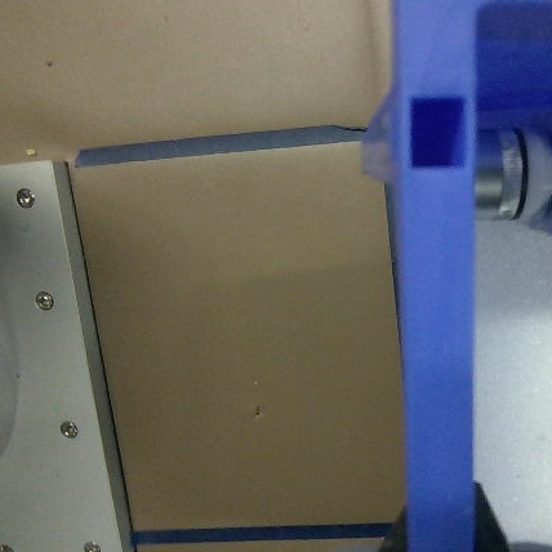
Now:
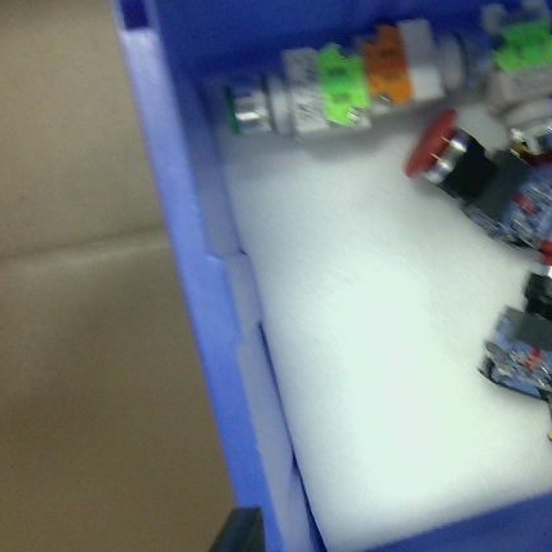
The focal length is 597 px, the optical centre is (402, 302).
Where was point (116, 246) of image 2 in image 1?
out of view
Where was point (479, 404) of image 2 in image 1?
out of view
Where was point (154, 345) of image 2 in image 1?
out of view
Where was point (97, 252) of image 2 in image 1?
out of view
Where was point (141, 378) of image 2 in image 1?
out of view
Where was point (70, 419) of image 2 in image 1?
out of view
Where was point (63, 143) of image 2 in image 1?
out of view
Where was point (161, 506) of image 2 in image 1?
out of view
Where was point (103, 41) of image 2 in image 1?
out of view
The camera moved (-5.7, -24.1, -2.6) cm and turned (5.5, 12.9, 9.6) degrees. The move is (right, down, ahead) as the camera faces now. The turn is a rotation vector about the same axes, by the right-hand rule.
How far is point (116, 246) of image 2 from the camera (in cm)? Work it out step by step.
In image 1: out of view, so can't triangulate
Depth ≈ 31.6 cm
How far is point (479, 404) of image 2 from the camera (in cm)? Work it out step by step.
In image 1: out of view, so can't triangulate
Depth ≈ 34.5 cm
